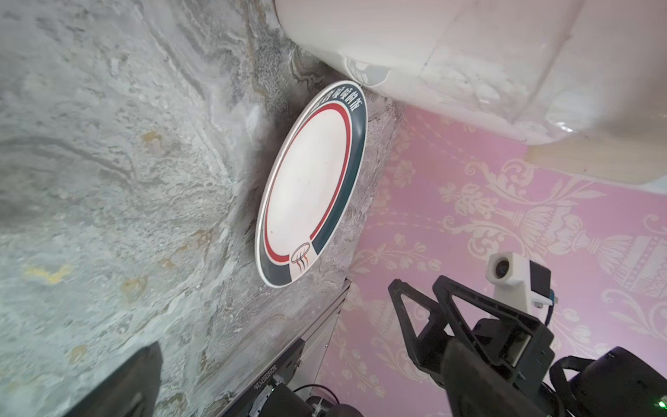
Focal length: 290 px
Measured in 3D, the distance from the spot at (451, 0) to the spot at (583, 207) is 52.2 centimeters.
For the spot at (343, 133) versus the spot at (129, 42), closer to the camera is the spot at (129, 42).
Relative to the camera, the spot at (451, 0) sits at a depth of 11.1 centimeters.
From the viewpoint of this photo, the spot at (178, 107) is 12.5 centimeters away.
